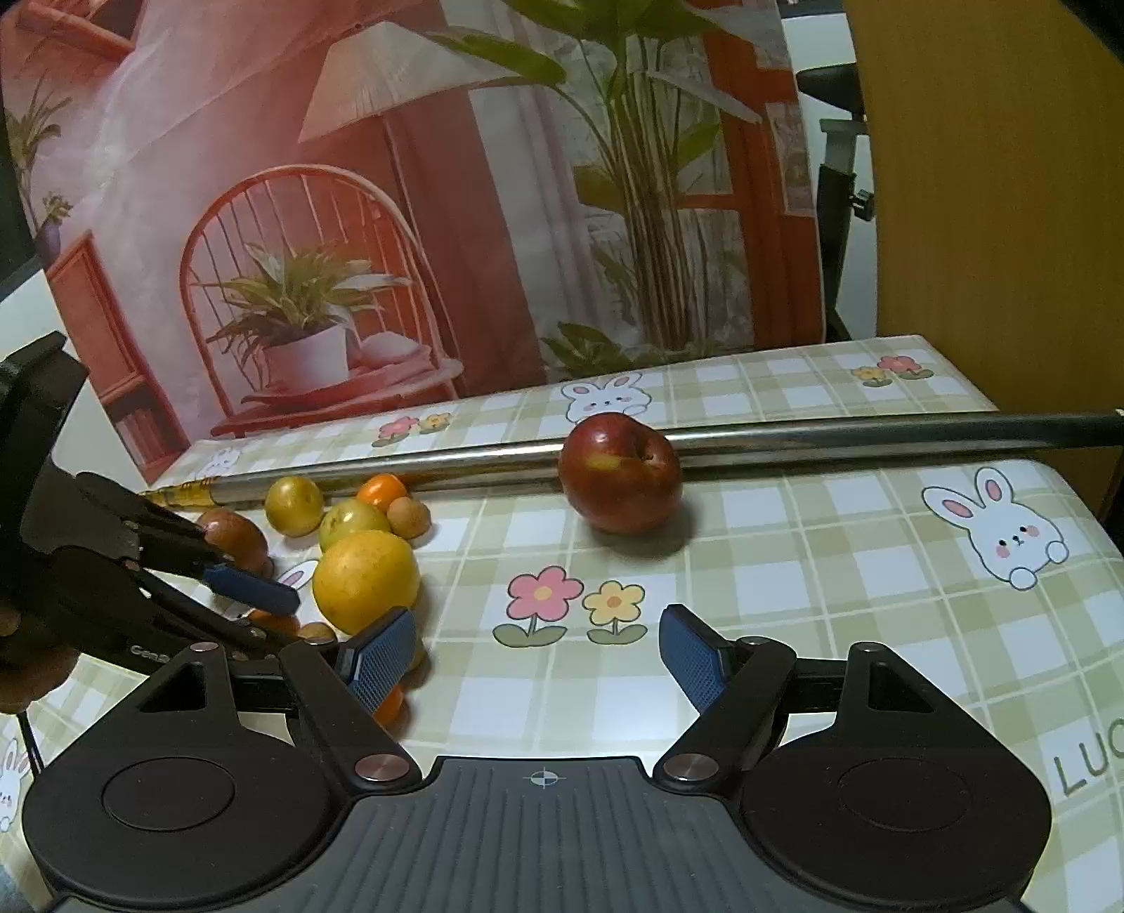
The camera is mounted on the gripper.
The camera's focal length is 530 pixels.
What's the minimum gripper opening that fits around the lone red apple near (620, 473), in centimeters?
Just about 7 cm.
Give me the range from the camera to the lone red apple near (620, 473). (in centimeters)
Somewhere near 26 cm.
